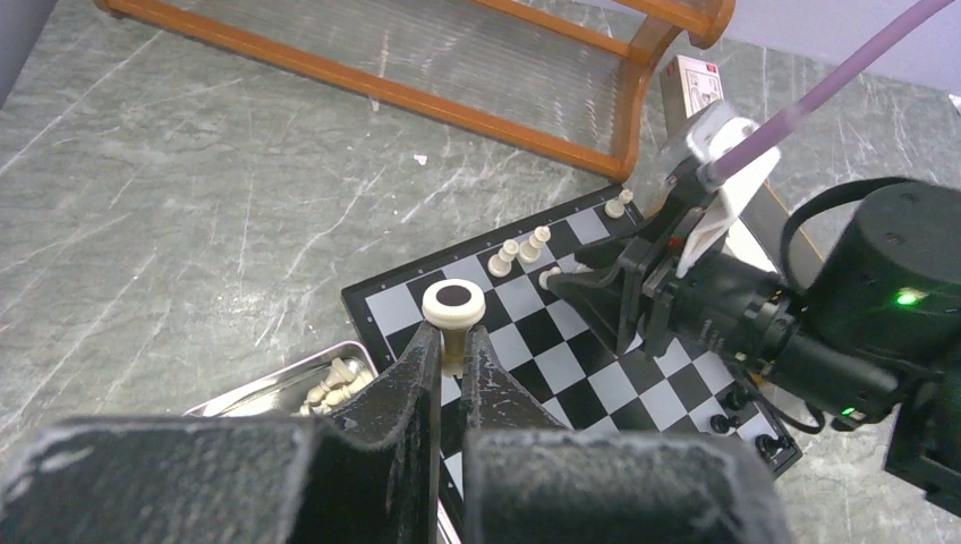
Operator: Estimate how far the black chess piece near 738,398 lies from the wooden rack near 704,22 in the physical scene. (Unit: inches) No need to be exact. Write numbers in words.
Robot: Twelve inches
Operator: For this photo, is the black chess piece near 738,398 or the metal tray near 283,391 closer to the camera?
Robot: The metal tray
